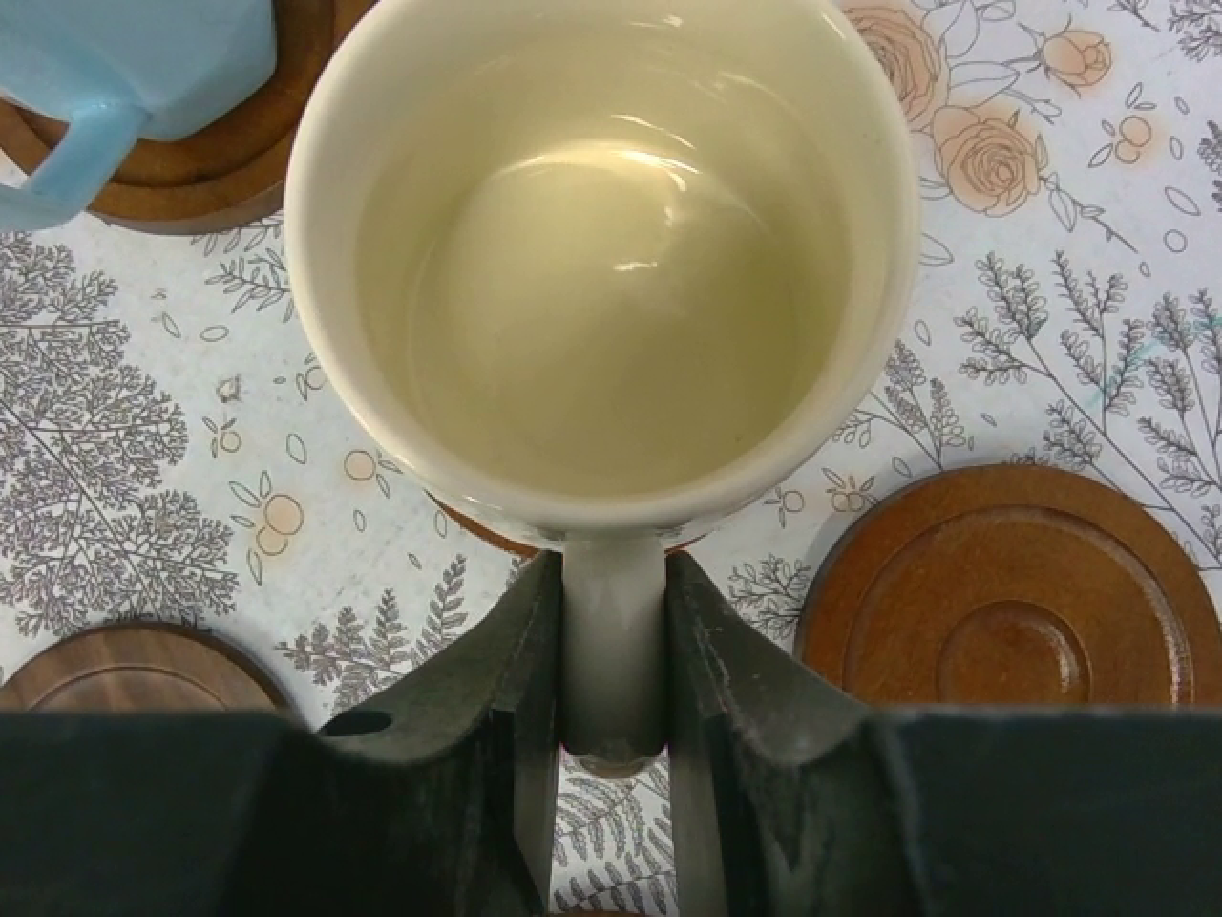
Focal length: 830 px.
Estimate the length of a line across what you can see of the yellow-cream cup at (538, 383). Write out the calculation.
Real span ≈ 7.3 cm
Edge pixels: (333, 383), (871, 383)
Apparent span = 871 − 333 = 538 px
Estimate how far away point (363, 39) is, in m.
0.114
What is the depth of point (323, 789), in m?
0.042
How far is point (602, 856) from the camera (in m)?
0.216
